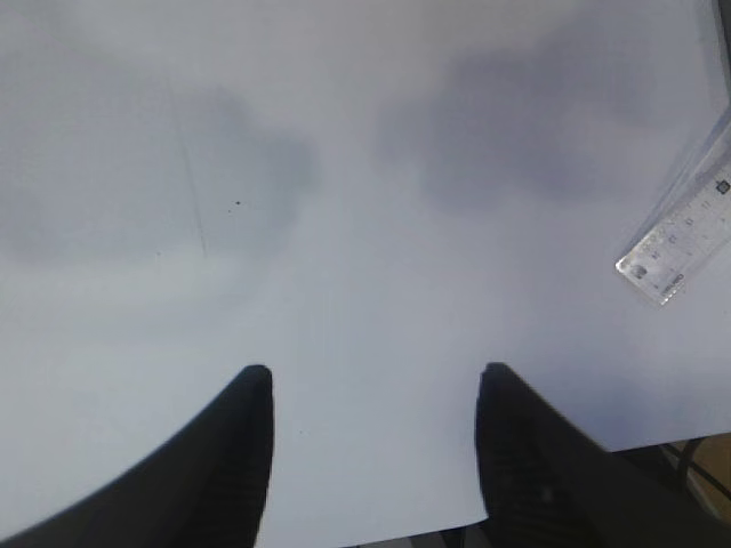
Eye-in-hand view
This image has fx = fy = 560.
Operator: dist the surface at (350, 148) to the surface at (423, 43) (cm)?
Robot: Around 5.0cm
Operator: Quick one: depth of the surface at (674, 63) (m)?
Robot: Around 0.239m
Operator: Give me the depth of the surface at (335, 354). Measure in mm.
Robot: Around 238mm
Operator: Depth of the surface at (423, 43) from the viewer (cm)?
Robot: Around 22.4cm
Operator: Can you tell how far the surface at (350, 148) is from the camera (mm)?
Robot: Around 226mm
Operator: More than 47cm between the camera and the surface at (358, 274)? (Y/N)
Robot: N
